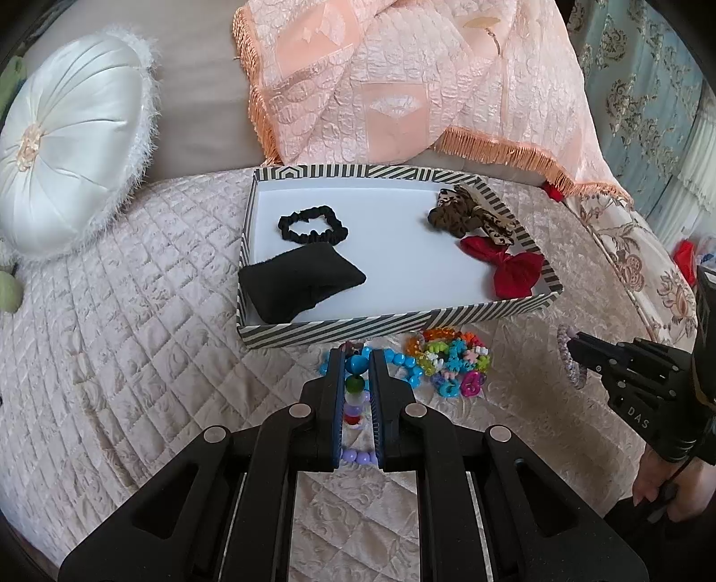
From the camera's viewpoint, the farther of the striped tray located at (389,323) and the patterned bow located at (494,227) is the patterned bow.
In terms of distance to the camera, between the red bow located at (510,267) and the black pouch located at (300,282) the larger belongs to the red bow.
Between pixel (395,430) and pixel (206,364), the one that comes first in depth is pixel (395,430).
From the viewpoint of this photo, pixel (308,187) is 34.3 centimetres away.
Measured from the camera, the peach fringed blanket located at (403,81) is 32.4 centimetres away.
